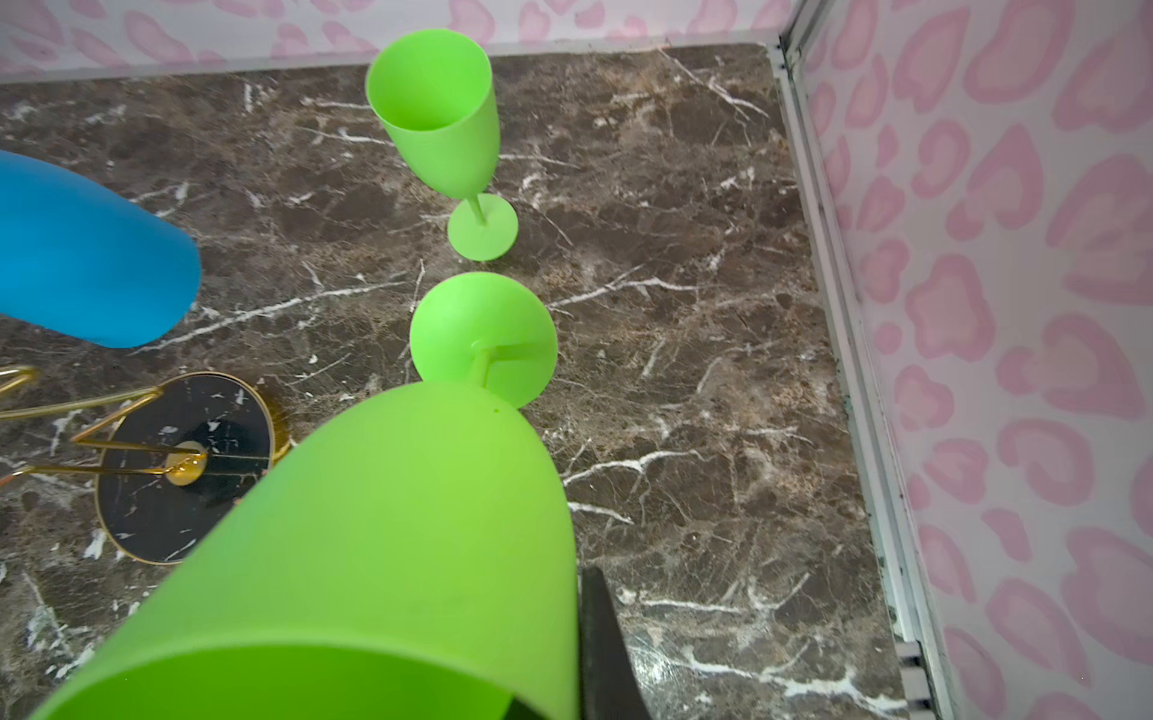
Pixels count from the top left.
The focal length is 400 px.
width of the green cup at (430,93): 3 in
